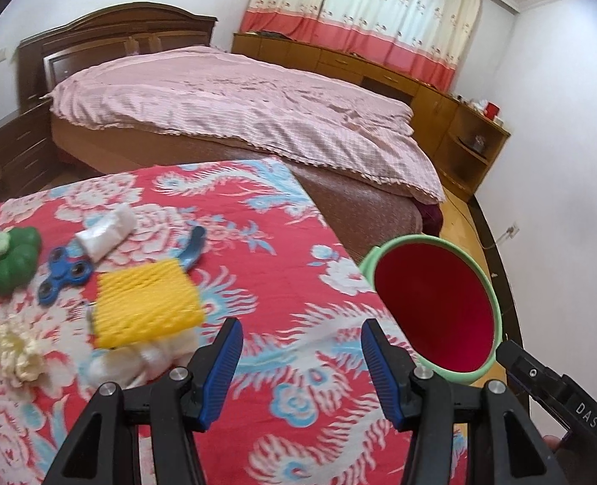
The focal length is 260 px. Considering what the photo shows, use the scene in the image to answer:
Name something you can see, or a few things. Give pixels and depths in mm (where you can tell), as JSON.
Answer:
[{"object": "blue spinner", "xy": [66, 272]}, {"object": "white crumpled tissue", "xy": [105, 230], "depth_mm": 211}, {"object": "pink cover", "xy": [245, 108], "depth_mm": 740}, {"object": "red flowered tablecloth", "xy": [265, 399], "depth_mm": 166}, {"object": "cream paper flower", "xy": [13, 352]}, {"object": "green toy", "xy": [13, 260]}]

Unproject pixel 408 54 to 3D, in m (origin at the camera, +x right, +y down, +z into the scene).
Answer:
(1.247, -2.219, 2.243)

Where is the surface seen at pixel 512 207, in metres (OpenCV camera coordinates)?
(1.439, -0.265, 1.300)

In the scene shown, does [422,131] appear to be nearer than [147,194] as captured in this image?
No

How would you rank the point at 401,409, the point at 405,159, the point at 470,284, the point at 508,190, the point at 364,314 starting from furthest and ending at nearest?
1. the point at 508,190
2. the point at 405,159
3. the point at 470,284
4. the point at 364,314
5. the point at 401,409

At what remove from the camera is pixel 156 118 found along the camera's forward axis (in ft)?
2.332

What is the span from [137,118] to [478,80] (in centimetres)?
319.8

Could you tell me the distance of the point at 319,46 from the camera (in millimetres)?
2312

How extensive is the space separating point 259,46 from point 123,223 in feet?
10.644

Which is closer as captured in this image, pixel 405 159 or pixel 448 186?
pixel 405 159

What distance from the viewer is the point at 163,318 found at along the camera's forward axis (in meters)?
0.139

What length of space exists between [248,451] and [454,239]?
1735mm

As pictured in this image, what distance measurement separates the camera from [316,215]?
0.341 meters

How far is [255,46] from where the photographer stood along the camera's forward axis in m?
2.458

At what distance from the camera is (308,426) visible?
155 mm

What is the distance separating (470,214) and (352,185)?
1836 millimetres

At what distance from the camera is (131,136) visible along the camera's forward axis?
734mm

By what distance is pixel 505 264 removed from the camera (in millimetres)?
1215
